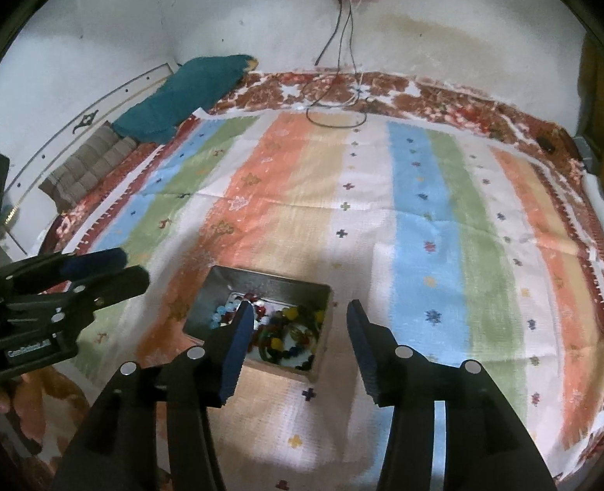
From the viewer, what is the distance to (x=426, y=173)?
43.6 cm

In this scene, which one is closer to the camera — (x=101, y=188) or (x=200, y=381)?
(x=200, y=381)

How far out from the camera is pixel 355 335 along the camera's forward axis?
97 millimetres

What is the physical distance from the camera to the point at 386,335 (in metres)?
0.084

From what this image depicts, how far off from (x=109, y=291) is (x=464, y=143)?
2.539 feet

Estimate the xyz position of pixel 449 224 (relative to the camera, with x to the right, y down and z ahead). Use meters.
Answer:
(0.247, -0.037, 0.347)

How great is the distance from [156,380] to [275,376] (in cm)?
20.3

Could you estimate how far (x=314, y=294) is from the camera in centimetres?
25.0

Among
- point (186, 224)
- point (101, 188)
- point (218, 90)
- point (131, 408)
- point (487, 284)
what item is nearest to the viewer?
point (131, 408)

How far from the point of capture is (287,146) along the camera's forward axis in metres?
0.524

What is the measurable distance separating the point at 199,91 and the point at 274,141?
0.494 m

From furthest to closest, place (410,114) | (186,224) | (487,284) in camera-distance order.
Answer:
(410,114) > (186,224) > (487,284)

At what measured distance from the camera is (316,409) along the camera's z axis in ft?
0.684

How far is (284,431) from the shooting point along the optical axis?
19.2 cm

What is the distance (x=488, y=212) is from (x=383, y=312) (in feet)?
1.047

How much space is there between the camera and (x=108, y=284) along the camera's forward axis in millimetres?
96

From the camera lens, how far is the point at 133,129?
25.57 inches

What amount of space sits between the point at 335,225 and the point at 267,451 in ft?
1.050

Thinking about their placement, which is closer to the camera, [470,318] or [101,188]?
[470,318]

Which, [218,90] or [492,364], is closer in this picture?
[492,364]

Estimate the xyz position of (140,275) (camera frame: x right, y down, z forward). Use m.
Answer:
(-0.095, 0.017, 0.117)

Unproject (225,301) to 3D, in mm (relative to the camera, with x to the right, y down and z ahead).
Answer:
(-97, 70, 288)

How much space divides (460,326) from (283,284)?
0.755 feet
